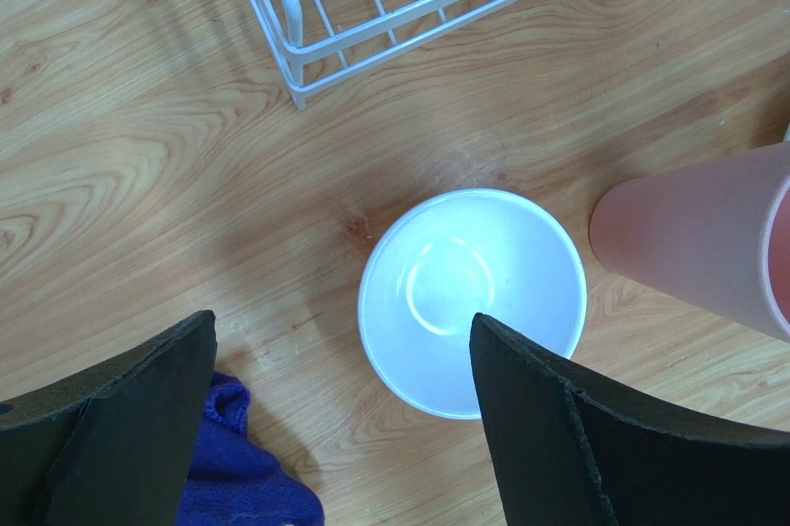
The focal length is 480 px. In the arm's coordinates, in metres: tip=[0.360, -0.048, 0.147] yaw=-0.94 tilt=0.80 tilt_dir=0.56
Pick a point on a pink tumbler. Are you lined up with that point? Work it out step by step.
Pink tumbler: at (698, 227)
Going straight down, the gripper lands at: (330, 280)
Gap right in the picture: about 0.154 m
Gap up in the picture: about 0.033 m
Picture right, in the arm's axes = (cos(yaw), sin(yaw)) = (cos(-0.94), sin(-0.94)) = (0.590, -0.808)
Picture up, in the arm's axes = (-sin(yaw), cos(yaw)) = (0.808, 0.590)
Move = gap right * picture right + gap up * picture up = 0.154 * (0.590, -0.808) + 0.033 * (0.808, 0.590) = (0.118, -0.105) m
Goal = tip + move = (0.360, -0.048) + (0.118, -0.105) = (0.478, -0.153) m
Distance to move = sqrt(0.118^2 + (-0.105)^2) = 0.158 m
Lined up (within 0.02 m)? 0.158 >= 0.02, so no
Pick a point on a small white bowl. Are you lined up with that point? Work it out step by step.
Small white bowl: at (476, 254)
Going straight down, the gripper lands at: (330, 280)
Gap right in the picture: about 0.084 m
Gap up in the picture: about 0.017 m
Picture right, in the arm's axes = (cos(yaw), sin(yaw)) = (cos(-0.94), sin(-0.94)) = (0.590, -0.808)
Picture up, in the arm's axes = (-sin(yaw), cos(yaw)) = (0.808, 0.590)
Move = gap right * picture right + gap up * picture up = 0.084 * (0.590, -0.808) + 0.017 * (0.808, 0.590) = (0.063, -0.058) m
Goal = tip + move = (0.360, -0.048) + (0.063, -0.058) = (0.423, -0.106) m
Distance to move = sqrt(0.063^2 + (-0.058)^2) = 0.086 m
Lined up (within 0.02 m)? 0.086 >= 0.02, so no
